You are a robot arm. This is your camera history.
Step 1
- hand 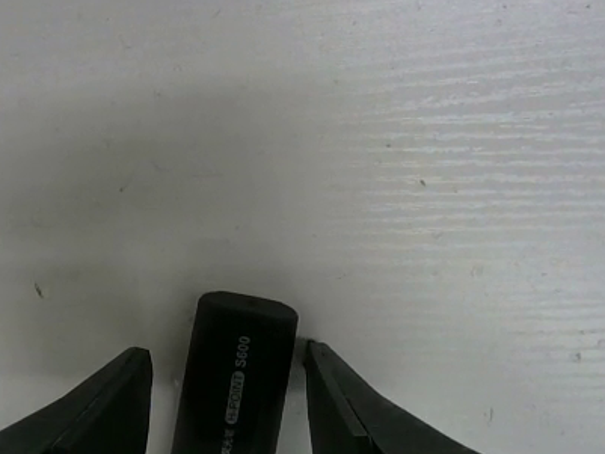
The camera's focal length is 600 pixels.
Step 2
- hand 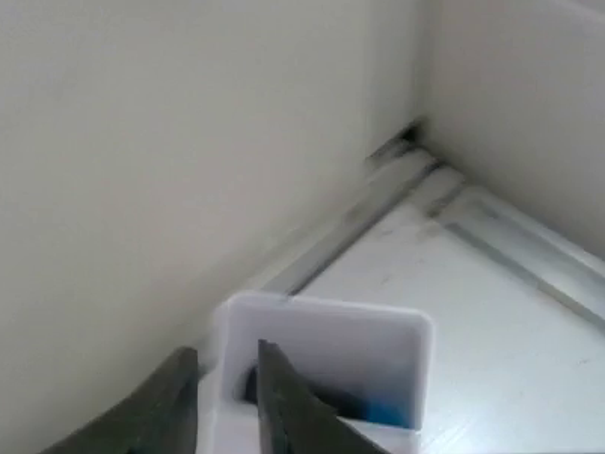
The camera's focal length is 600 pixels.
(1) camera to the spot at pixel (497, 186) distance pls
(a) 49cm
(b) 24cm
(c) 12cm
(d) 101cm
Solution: a
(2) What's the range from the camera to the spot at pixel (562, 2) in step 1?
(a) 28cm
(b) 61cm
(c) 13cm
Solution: c
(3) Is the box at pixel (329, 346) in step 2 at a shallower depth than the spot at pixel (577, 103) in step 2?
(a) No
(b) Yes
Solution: b
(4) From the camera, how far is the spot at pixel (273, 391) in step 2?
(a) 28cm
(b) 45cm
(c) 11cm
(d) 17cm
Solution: c
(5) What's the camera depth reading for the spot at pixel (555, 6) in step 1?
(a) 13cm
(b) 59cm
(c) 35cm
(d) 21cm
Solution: a
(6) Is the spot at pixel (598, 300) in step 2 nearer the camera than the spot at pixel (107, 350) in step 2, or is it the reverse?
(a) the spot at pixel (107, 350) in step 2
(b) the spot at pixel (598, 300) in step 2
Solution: a
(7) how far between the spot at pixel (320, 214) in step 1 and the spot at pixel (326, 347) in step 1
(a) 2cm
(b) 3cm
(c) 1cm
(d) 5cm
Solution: b
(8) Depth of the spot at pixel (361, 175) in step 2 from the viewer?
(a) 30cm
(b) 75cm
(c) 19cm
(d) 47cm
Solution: d
